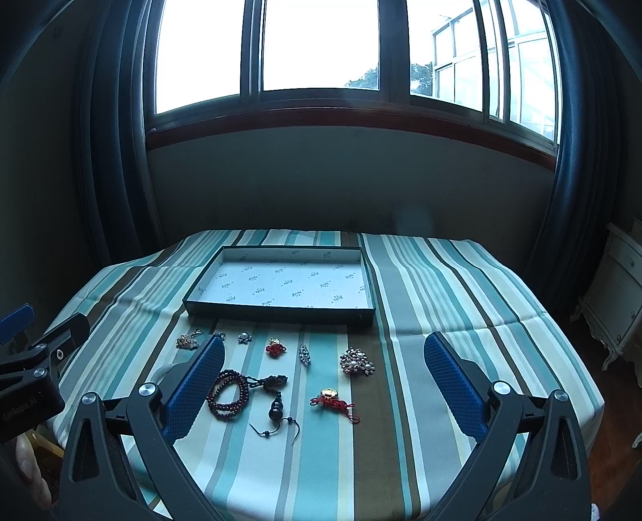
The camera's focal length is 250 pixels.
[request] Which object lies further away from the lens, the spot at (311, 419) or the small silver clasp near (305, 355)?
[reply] the small silver clasp near (305, 355)
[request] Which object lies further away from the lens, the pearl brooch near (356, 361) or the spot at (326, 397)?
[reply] the pearl brooch near (356, 361)
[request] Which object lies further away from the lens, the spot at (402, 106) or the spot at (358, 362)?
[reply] the spot at (402, 106)
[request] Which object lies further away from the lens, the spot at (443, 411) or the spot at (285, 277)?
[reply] the spot at (285, 277)
